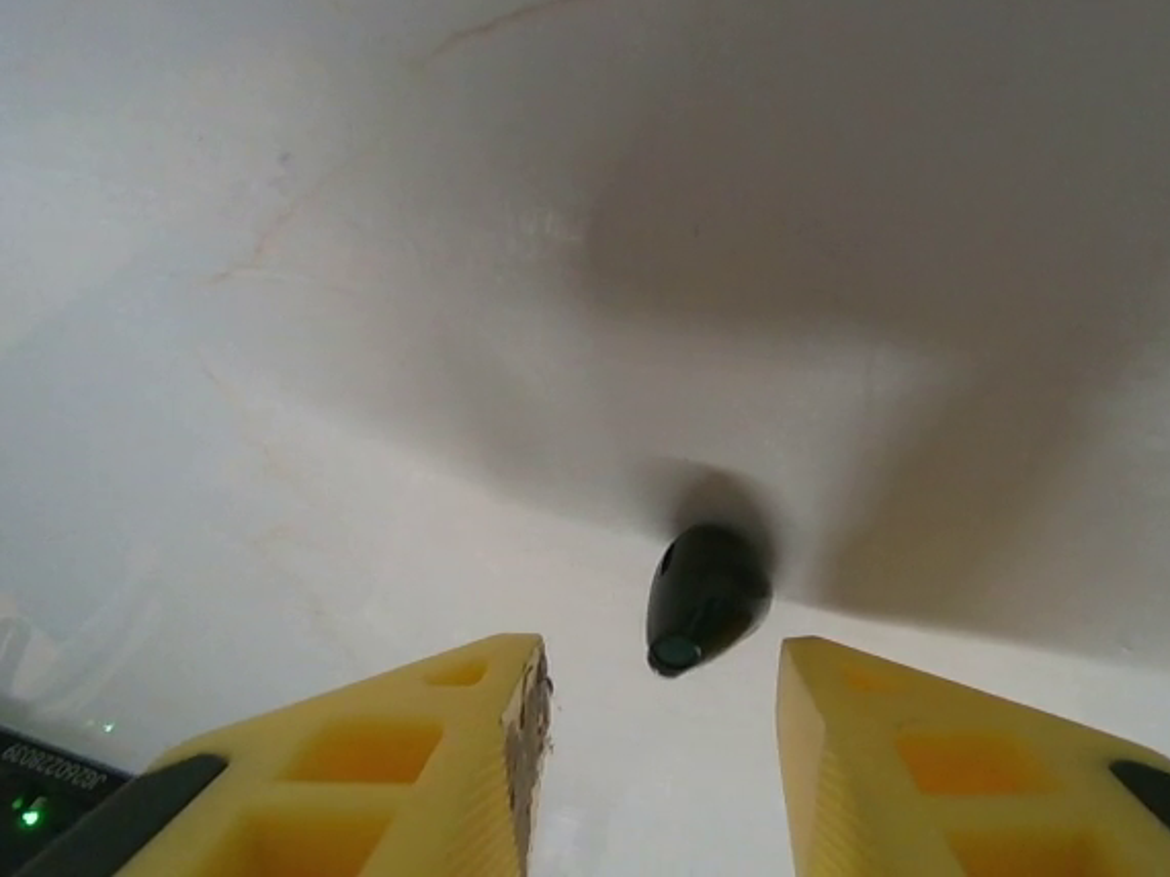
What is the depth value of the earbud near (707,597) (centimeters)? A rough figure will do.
9 cm
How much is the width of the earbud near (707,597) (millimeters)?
14 mm
